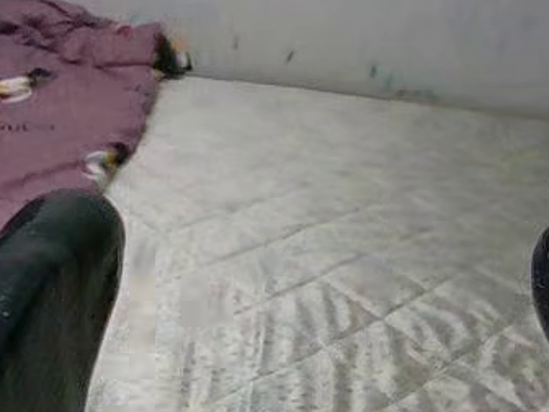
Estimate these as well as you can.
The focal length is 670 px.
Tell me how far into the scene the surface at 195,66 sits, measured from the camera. It's 144.3 cm away.
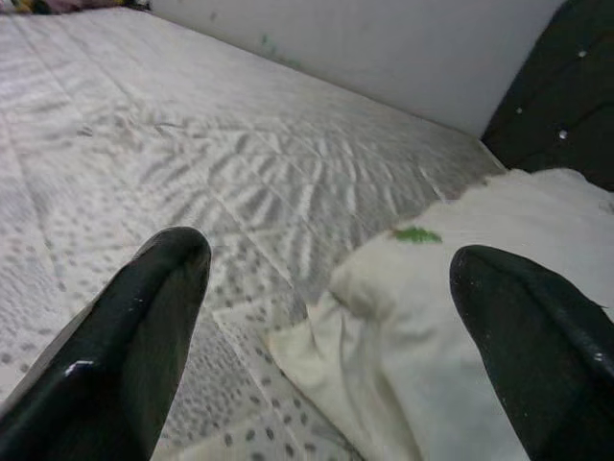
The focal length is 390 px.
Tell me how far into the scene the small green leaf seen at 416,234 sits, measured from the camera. It's 35.5 cm away.
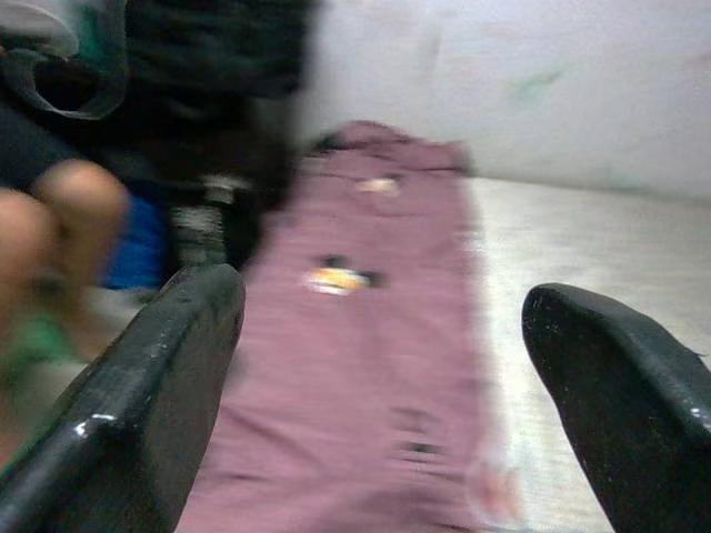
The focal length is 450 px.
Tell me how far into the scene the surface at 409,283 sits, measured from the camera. It's 77.2 cm away.
